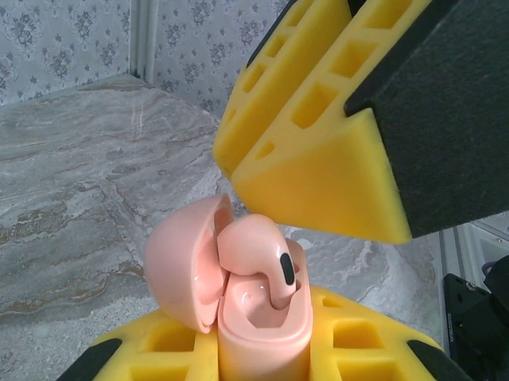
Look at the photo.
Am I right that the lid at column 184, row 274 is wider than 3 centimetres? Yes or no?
No.
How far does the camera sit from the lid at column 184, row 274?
5.8 centimetres.
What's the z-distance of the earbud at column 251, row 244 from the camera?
7.0 centimetres.
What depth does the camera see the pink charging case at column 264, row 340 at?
5.9 centimetres.
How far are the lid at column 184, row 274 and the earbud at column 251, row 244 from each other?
1.8 centimetres.
